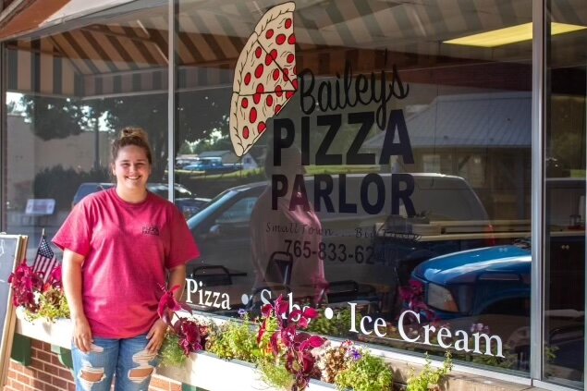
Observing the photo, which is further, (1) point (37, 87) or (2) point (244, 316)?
(1) point (37, 87)

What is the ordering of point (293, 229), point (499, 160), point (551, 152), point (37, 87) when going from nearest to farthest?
point (551, 152) → point (499, 160) → point (293, 229) → point (37, 87)

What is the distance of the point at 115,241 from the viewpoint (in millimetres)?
3721

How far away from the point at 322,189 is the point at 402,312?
1160 millimetres

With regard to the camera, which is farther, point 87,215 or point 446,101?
point 446,101

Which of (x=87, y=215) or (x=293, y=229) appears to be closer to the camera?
(x=87, y=215)

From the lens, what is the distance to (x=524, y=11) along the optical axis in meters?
4.16

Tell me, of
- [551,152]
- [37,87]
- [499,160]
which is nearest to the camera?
[551,152]

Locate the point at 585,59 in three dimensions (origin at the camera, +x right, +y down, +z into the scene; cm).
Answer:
(120, -56, 352)

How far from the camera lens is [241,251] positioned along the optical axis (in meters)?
5.89

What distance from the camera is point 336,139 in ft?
16.9

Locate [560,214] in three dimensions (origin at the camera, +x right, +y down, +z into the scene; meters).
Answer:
(1.07, 0.08, 3.42)

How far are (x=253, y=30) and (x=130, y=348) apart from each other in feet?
8.03

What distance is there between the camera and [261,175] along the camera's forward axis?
5.70 meters

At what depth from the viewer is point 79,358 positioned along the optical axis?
3.78m

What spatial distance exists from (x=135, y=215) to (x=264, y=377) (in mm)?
911

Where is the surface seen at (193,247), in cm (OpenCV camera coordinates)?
(-46, 24, 398)

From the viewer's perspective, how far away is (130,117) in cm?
687

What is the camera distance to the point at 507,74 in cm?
459

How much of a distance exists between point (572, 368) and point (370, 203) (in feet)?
6.16

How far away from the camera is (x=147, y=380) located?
3.92 metres

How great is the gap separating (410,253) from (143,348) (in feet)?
5.31

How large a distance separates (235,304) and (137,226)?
1.59 metres
